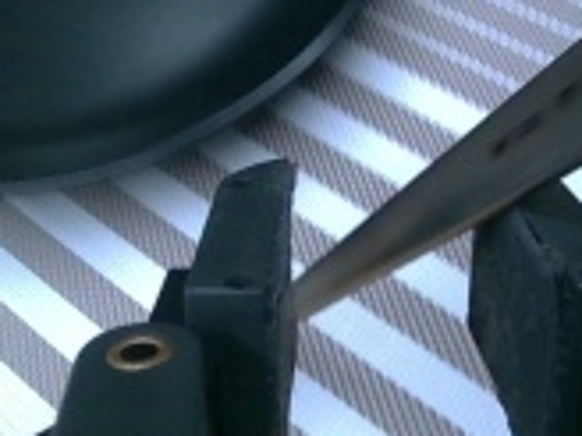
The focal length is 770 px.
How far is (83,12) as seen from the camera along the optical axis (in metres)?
0.249

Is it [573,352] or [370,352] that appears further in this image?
[370,352]

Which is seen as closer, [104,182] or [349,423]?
[349,423]

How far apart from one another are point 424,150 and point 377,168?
0.014 m

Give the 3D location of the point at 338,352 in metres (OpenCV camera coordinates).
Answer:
(0.012, 0.034, 0.198)

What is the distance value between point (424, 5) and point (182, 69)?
78mm

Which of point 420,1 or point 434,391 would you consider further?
point 420,1

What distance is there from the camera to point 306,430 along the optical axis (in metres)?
0.192

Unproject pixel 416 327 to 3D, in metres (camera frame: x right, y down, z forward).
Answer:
(0.032, 0.028, 0.197)

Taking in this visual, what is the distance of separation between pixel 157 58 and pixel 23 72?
0.142 feet

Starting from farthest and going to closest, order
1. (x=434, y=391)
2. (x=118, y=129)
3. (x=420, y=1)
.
(x=420, y=1), (x=118, y=129), (x=434, y=391)

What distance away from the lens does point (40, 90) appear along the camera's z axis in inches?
9.35

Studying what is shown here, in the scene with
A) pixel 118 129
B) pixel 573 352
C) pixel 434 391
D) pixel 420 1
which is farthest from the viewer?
pixel 420 1

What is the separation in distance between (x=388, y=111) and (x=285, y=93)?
32 mm

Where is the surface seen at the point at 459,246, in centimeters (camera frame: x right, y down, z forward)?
(4.5, 0.7, 20.4)

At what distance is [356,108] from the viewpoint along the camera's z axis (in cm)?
22.7

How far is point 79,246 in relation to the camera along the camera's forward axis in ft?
0.732

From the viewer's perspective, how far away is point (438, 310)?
198 mm

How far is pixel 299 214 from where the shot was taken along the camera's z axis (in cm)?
21.6

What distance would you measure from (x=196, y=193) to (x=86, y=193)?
0.111 feet

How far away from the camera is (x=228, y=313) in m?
0.074

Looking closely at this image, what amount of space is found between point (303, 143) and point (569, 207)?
0.144 m

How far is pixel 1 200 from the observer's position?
23.4 cm
